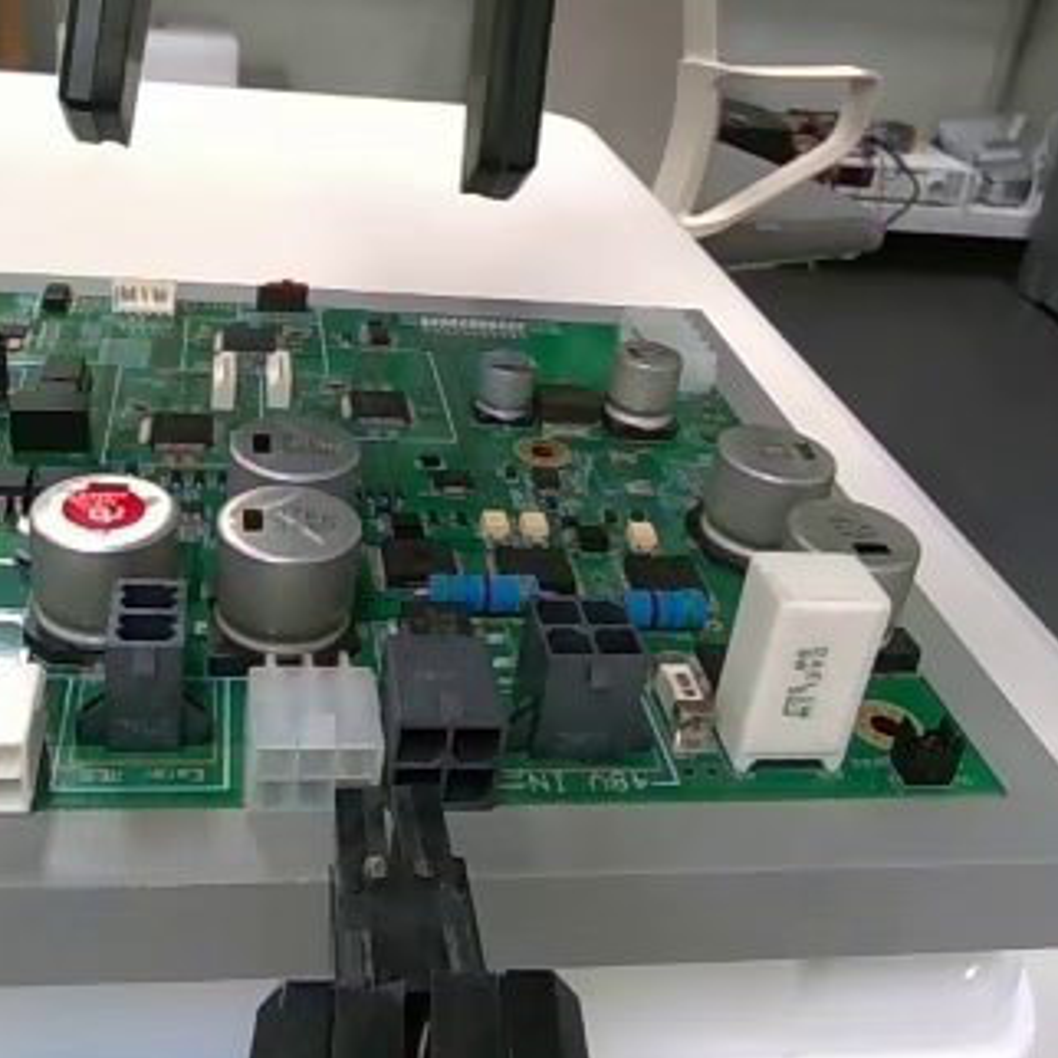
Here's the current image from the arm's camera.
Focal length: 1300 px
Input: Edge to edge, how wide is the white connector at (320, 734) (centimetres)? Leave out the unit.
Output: 1.5
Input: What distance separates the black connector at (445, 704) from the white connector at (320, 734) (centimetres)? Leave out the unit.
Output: 1.4
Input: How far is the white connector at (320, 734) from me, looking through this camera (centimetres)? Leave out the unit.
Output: 13.7
